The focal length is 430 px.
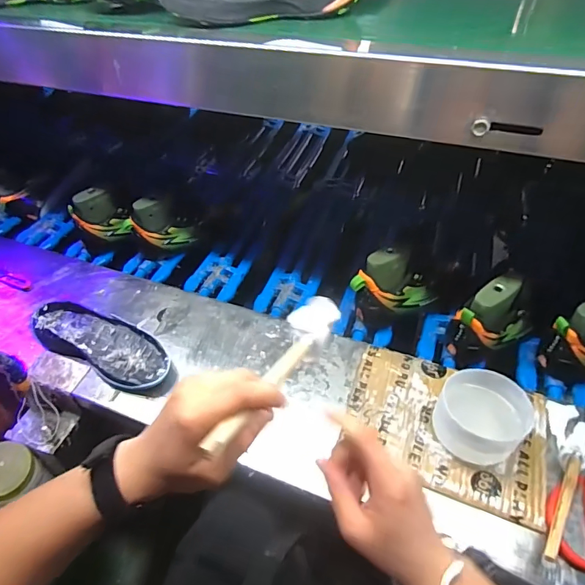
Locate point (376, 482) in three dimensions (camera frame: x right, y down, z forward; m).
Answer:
(0.056, 0.131, 0.304)

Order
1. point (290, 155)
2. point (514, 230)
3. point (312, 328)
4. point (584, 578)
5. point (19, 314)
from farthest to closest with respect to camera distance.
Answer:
point (290, 155), point (514, 230), point (19, 314), point (584, 578), point (312, 328)

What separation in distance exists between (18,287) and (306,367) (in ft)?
1.723

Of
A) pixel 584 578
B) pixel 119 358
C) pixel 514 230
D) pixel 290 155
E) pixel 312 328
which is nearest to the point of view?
pixel 312 328

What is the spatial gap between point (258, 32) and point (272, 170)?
54.0 cm

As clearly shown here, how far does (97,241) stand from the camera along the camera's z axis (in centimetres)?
82.5

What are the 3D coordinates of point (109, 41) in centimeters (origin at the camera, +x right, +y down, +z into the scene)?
(-40.7, -55.2, 90.3)

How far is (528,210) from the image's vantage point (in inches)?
38.48

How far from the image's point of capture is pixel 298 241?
0.891 meters

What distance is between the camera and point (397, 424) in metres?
0.566

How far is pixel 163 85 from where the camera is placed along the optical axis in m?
1.060

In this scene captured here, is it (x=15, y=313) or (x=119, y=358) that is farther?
(x=15, y=313)

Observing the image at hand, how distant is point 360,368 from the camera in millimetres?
629

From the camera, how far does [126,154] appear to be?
3.789 ft

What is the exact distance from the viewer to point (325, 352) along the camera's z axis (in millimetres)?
652

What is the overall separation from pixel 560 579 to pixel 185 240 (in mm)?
722

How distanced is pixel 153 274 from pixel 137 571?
0.847 meters

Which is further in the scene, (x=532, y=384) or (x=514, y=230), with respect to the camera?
(x=514, y=230)

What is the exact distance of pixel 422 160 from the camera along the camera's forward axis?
1134 millimetres

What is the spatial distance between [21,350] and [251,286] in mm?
400

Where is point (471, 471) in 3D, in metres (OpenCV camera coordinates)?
(0.208, 0.210, 0.532)

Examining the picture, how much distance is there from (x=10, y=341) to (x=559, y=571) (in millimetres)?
774

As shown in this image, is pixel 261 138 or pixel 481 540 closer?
pixel 481 540
